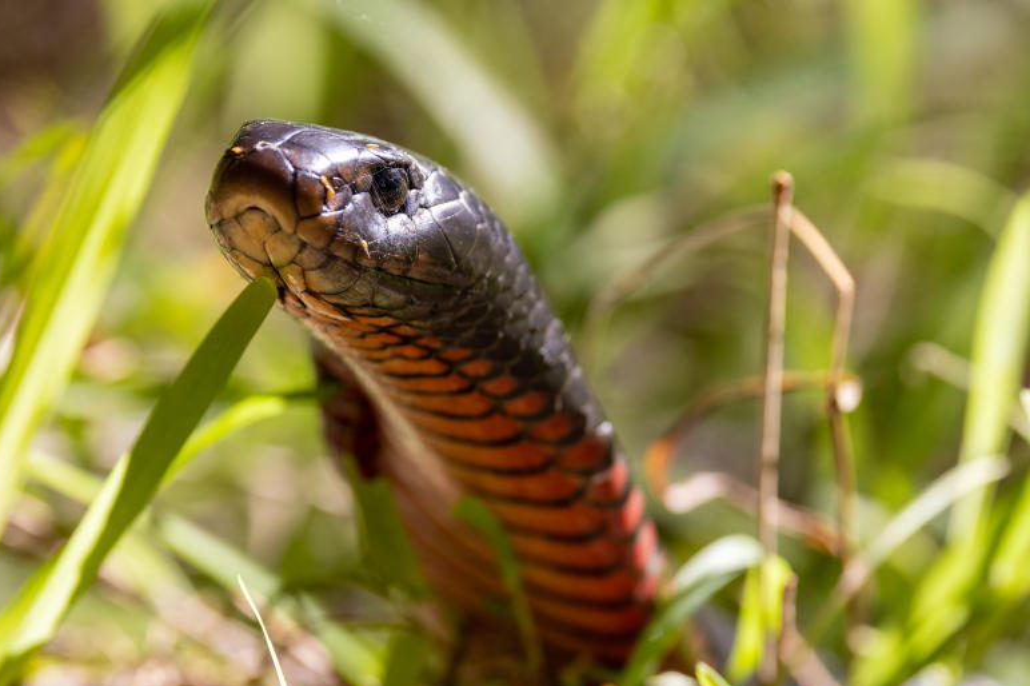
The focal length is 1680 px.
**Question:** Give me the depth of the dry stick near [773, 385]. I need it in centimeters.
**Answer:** 22.0 centimeters

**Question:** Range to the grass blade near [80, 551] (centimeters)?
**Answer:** 19.1 centimeters

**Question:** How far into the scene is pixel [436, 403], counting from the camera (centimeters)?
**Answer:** 20.6 centimeters

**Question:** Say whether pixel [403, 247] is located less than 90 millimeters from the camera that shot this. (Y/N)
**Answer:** N

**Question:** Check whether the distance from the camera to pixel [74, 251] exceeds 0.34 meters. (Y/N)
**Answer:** N

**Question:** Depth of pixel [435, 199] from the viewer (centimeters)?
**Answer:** 19.5 centimeters

